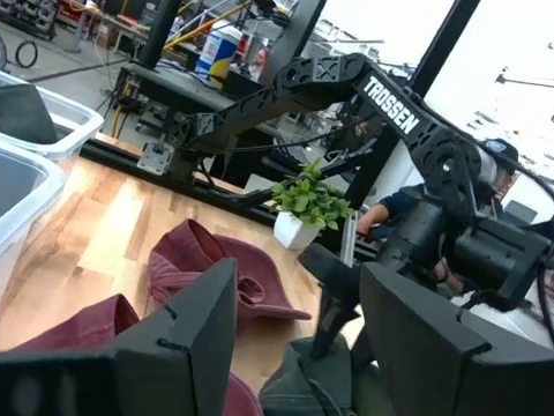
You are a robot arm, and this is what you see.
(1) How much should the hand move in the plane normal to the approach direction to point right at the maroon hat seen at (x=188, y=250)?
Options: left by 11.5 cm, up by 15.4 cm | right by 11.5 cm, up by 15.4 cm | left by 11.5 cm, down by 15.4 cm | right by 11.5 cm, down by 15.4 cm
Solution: left by 11.5 cm, down by 15.4 cm
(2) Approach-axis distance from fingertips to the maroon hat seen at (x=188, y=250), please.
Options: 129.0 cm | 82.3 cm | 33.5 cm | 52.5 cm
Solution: 33.5 cm
